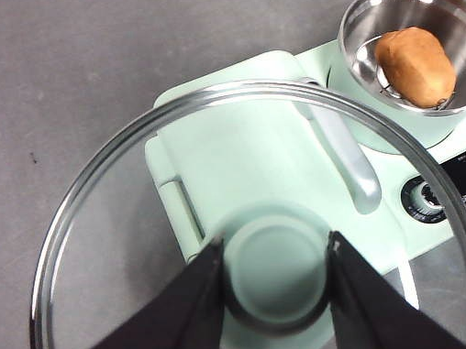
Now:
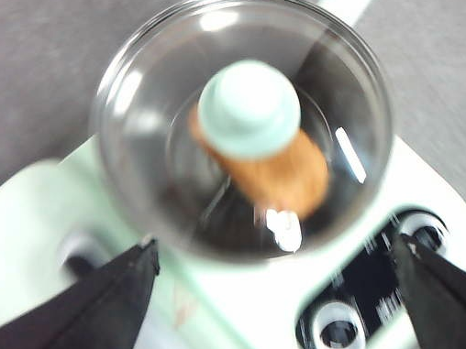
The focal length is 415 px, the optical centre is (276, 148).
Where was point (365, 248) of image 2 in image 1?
[457, 156]
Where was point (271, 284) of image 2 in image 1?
[393, 158]
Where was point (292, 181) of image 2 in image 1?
[437, 75]
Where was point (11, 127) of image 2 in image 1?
[234, 47]
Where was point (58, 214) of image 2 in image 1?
[286, 75]
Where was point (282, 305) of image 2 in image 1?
[397, 171]
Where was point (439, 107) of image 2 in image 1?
out of view
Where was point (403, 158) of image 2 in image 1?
out of view
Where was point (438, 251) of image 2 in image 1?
out of view
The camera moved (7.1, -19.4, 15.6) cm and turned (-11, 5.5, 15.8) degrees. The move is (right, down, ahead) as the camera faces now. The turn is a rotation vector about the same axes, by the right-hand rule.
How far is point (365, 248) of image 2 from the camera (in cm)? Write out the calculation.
Same point in image 1: (457, 156)
Lens distortion: small
With the camera's turn undone = (457, 156) rotated by (11, -5.5, -15.8) degrees = (400, 34)
Disparity in y = 34 − 248 = -214 px
Pixels from centre = 34 − 148 = -114 px
Depth = (focal length × move down − pixels from centre × move ahead) ÷ disparity = (415 × (-19.4) − (-114) × 15.6) ÷ (-214) = (-8051 − (-1778.4)) ÷ (-214) = -6272.6 ÷ (-214) = 29.3 cm
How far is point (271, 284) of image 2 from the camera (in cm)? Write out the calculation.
Same point in image 1: (393, 158)
Lens distortion: small
With the camera's turn undone = (393, 158) rotated by (11, -5.5, -15.8) degrees = (341, 52)
Disparity in y = 52 − 284 = -232 px
Pixels from centre = 52 − 148 = -96 px
Depth = (focal length × move down − pixels from centre × move ahead) ÷ disparity = (415 × (-19.4) − (-96) × 15.6) ÷ (-232) = (-8051 − (-1497.6)) ÷ (-232) = -6553.4 ÷ (-232) = 28.2 cm
